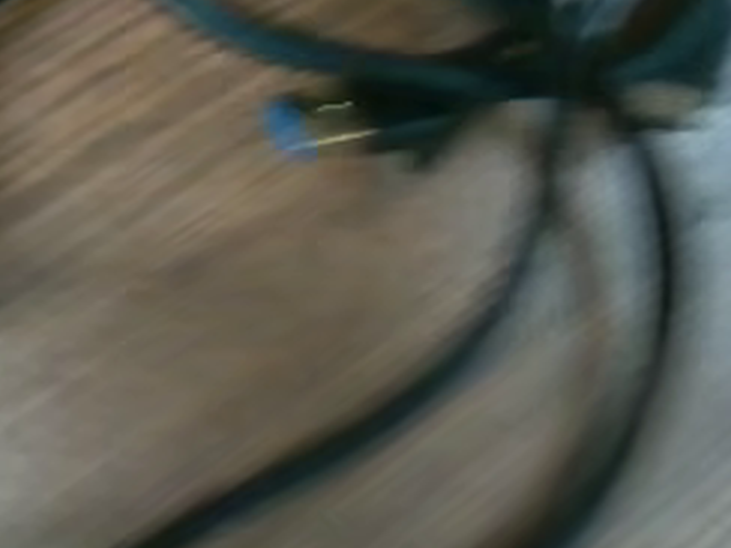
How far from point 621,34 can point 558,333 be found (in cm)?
6.3

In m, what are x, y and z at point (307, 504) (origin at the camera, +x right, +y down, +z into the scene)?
(-0.011, 0.043, 0.182)

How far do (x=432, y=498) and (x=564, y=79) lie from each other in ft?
0.288

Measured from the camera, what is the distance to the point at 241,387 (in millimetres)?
179

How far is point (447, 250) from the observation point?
0.627 ft

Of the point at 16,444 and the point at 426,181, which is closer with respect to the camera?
the point at 16,444

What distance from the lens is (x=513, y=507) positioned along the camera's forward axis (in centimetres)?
19.3

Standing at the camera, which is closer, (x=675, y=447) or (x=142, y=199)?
(x=142, y=199)

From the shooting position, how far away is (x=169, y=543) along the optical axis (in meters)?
0.174

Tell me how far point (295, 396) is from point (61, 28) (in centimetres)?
7.9

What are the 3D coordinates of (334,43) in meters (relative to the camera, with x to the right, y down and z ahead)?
(-0.006, -0.044, 0.186)

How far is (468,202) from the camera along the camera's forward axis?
19.3cm

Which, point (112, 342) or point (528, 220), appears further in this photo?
point (528, 220)

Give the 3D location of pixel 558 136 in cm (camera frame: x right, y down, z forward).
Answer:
(3.8, -2.8, 19.8)

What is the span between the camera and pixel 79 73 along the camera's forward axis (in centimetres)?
17.3

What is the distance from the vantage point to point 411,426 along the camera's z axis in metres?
0.188

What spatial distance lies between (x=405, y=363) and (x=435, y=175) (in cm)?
3.7

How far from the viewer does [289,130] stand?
7.20 inches

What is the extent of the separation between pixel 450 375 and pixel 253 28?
7.6 centimetres

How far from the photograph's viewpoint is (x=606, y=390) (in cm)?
20.0

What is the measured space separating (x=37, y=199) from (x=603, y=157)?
0.111m
